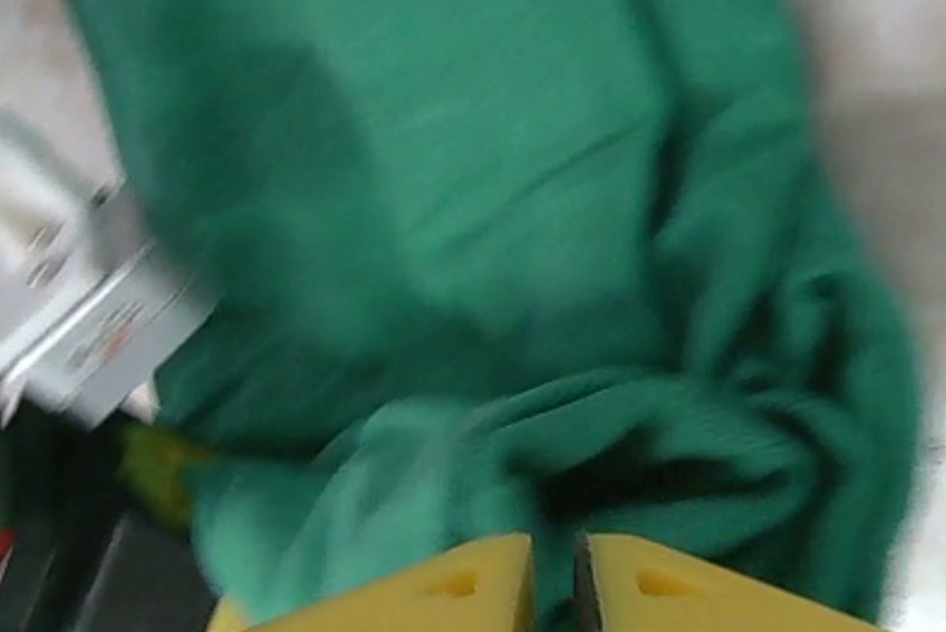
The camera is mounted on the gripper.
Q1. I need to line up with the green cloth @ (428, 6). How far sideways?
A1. Maybe 3.2 centimeters left.

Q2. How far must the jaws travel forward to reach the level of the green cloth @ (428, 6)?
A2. It's 17.0 centimeters.

